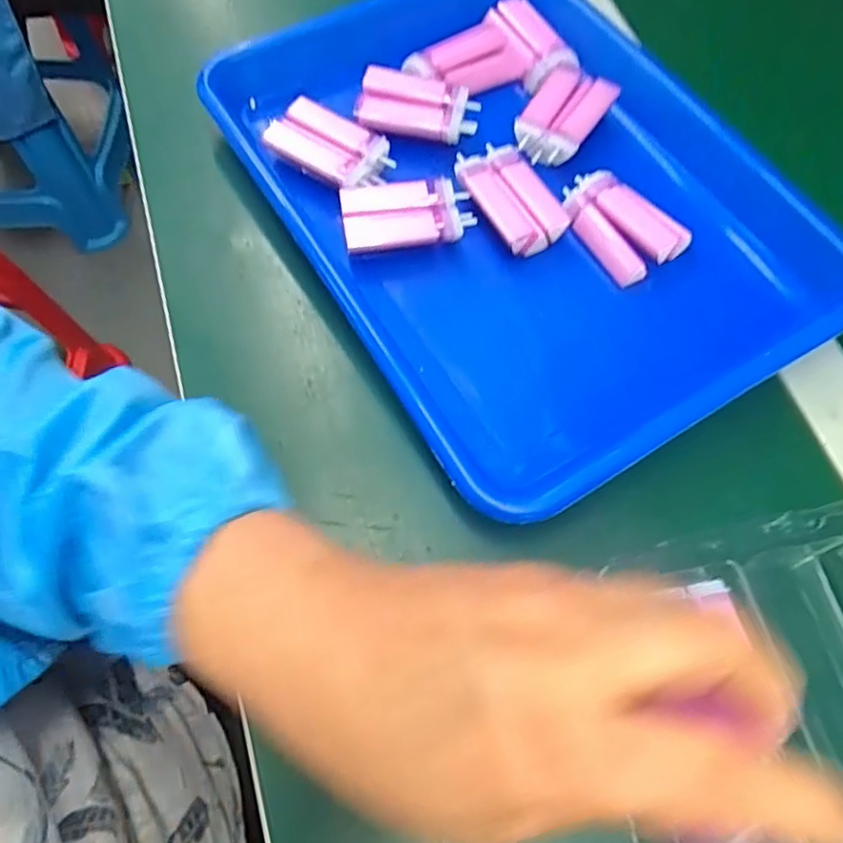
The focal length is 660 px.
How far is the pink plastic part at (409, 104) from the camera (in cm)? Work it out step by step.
Endpoints: (358, 96), (476, 126)
Actual size: about 7.2 cm
Size in the image = sqrt((476 - 358)^2 + (126 - 96)^2) = 122 px
Distance = focal length * actual size / size in the image = 660 * 7.2 / 122 = 39.0 cm
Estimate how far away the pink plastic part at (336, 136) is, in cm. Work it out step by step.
Endpoints: (269, 123), (379, 179)
Actual size: about 7.0 cm
Size in the image = sqrt((379 - 269)^2 + (179 - 123)^2) = 123 px
Distance = focal length * actual size / size in the image = 660 * 7.0 / 123 = 37.6 cm
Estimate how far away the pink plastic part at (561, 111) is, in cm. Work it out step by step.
Endpoints: (597, 78), (532, 164)
Actual size: about 6.4 cm
Size in the image = sqrt((597 - 532)^2 + (164 - 78)^2) = 108 px
Distance = focal length * actual size / size in the image = 660 * 6.4 / 108 = 39.1 cm
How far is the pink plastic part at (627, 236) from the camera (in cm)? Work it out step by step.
Endpoints: (582, 176), (660, 265)
Actual size: about 6.5 cm
Size in the image = sqrt((660 - 582)^2 + (265 - 176)^2) = 118 px
Distance = focal length * actual size / size in the image = 660 * 6.5 / 118 = 36.4 cm
